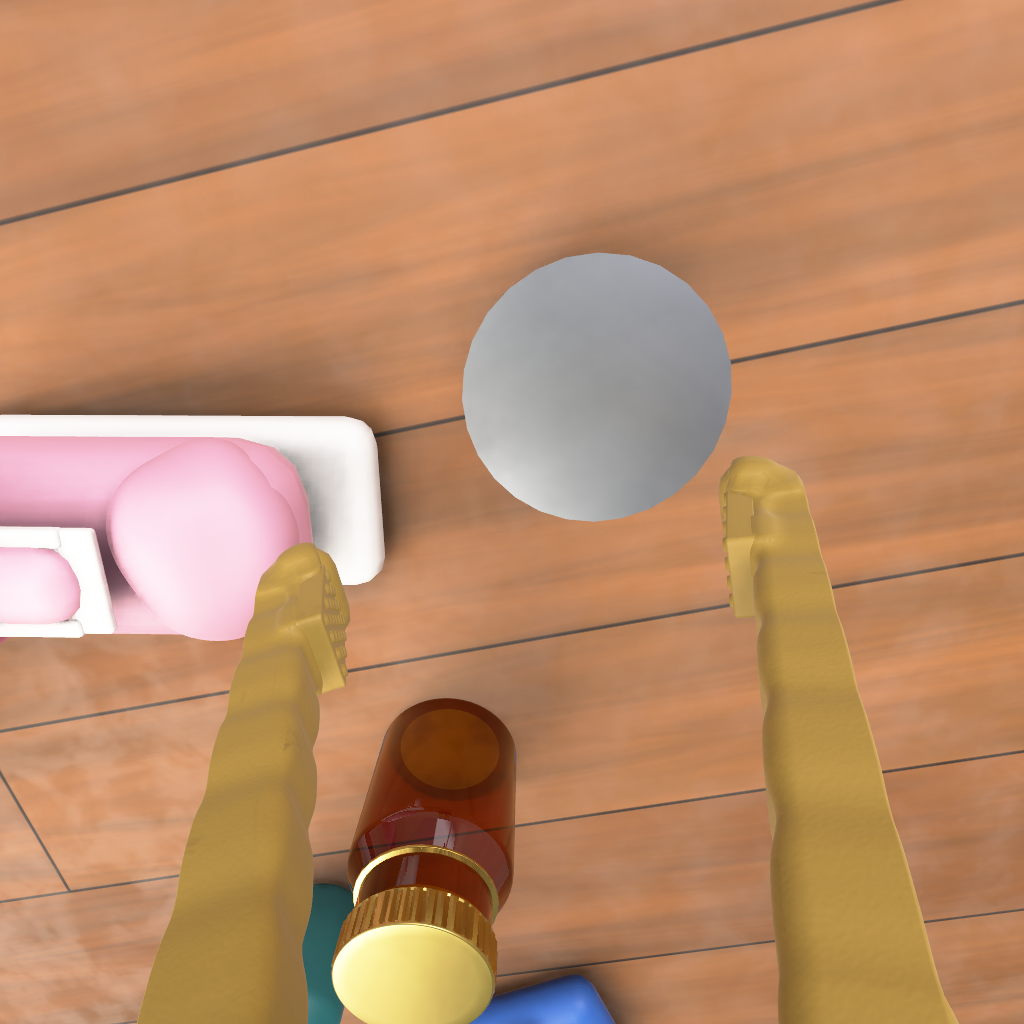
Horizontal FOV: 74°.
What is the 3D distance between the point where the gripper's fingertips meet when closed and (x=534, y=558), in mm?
213

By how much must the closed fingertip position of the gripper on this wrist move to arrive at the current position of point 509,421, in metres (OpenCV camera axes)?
(-0.005, -0.034, 0.020)

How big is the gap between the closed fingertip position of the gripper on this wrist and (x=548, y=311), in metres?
0.064

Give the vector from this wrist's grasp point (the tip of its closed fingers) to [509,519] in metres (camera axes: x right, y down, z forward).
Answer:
(-0.005, -0.004, 0.204)

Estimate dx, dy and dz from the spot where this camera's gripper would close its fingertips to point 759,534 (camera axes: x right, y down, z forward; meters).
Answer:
(0.044, -0.004, -0.044)

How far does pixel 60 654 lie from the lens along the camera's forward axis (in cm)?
41.5

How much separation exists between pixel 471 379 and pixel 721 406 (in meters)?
0.071

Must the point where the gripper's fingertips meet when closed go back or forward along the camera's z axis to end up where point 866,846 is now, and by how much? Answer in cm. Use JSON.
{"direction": "back", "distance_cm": 10.9}

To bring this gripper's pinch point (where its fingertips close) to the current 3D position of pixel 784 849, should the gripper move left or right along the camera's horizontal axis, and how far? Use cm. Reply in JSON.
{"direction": "right", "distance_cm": 2.3}

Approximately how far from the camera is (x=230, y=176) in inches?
12.58

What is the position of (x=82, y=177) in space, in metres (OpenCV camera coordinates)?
(-0.205, -0.160, 0.321)

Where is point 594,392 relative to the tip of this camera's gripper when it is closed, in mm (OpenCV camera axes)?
(19, -42, 17)

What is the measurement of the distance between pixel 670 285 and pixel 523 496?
0.071 m

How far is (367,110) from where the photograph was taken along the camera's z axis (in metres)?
0.309

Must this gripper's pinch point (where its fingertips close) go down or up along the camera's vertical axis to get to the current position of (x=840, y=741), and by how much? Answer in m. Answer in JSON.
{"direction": "down", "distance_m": 0.018}

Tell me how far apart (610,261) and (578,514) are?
72 millimetres

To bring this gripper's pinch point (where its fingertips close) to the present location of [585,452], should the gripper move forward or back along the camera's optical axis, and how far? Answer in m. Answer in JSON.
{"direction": "forward", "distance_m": 0.023}

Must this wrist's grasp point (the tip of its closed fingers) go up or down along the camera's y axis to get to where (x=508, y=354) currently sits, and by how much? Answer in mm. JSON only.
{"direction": "up", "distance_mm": 52}

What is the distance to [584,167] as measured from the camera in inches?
12.39

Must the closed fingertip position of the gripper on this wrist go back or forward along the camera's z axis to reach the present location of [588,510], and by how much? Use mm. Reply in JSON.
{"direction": "forward", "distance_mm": 29}
